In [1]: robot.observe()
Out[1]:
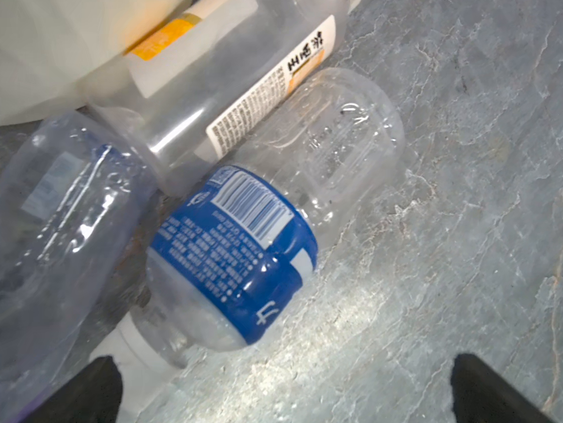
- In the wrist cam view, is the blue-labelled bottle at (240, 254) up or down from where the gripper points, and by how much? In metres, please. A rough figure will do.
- 0.01 meters up
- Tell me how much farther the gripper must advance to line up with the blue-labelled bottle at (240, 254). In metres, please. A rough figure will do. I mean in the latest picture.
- 0.04 meters
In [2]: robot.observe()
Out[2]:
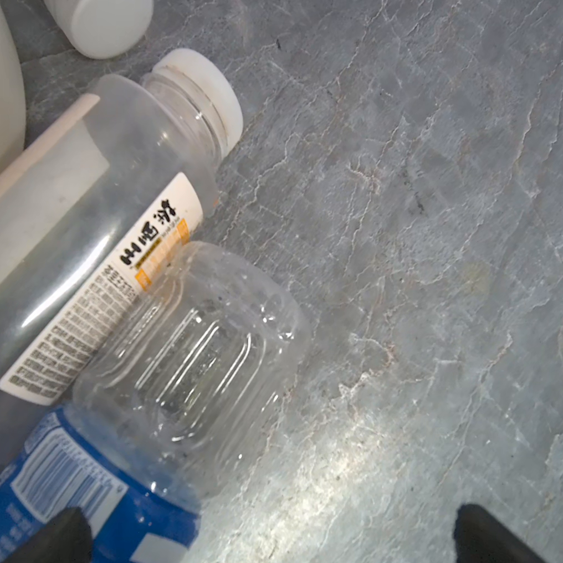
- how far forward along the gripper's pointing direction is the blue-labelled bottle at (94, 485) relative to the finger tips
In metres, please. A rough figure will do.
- 0.01 meters
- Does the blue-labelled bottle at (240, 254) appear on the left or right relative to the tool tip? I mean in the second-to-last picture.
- left
